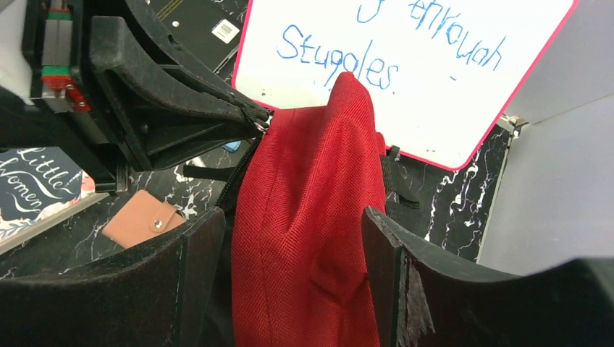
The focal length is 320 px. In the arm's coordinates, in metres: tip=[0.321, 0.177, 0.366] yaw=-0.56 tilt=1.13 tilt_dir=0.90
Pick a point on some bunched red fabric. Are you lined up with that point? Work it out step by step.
Bunched red fabric: pixel (311, 217)
Going straight down, the gripper lands at: (291, 213)
Offset right in the picture ≈ 0.008 m
Offset up in the picture ≈ -0.002 m
Picture right, in the arm's axes = (cos(yaw), sin(yaw)) = (cos(-0.56), sin(-0.56)) = (0.847, -0.531)
Picture up, in the arm's axes = (-sin(yaw), cos(yaw)) = (0.531, 0.847)
Move = offset right × picture right + offset up × picture up = 0.008 × (0.847, -0.531) + (-0.002) × (0.531, 0.847) = (0.006, -0.006) m
Goal = tip + move = (0.321, 0.177) + (0.006, -0.006) = (0.327, 0.171) m
Length of the move = √(0.006² + (-0.006)²) = 0.008 m
Lined up (within 0.02 m)? 0.008 < 0.02, so yes
